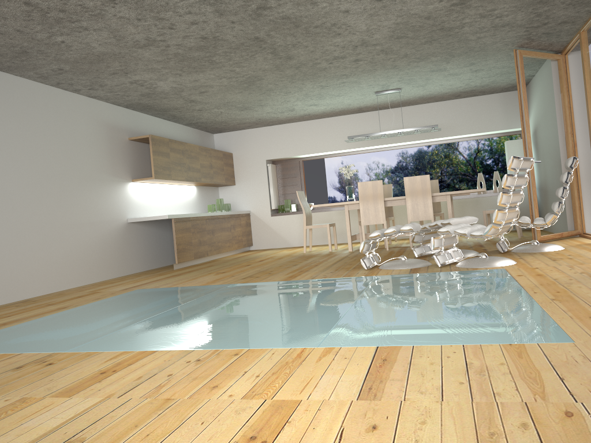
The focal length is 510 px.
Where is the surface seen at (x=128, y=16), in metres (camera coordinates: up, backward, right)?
(1.61, -4.35, -1.42)

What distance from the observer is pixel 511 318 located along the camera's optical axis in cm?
264

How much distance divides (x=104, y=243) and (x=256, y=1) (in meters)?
4.05

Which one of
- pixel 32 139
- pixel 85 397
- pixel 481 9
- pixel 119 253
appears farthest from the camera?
pixel 119 253

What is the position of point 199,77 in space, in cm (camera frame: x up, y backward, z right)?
(160, -635, -119)

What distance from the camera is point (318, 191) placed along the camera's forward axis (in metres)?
10.4

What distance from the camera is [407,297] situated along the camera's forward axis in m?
3.51

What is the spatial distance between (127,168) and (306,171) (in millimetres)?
4025

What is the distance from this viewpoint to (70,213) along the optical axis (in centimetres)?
628

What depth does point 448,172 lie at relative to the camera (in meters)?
9.74

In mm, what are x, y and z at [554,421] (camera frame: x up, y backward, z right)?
(-597, -1416, 718)

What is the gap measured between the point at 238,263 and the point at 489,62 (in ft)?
14.7

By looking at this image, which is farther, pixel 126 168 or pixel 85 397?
pixel 126 168

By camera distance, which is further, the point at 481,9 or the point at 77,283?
the point at 77,283

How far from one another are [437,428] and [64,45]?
4818 mm

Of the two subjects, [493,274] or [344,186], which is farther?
[344,186]

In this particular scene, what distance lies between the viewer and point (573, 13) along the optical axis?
531 centimetres

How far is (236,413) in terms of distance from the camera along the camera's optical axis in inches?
66.8

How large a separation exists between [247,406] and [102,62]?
4.72 metres

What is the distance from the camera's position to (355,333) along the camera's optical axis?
8.66ft

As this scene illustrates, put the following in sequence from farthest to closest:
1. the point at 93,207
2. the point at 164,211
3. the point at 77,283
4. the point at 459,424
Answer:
the point at 164,211 > the point at 93,207 > the point at 77,283 > the point at 459,424

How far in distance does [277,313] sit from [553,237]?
4558 mm

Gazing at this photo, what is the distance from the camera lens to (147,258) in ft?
25.6
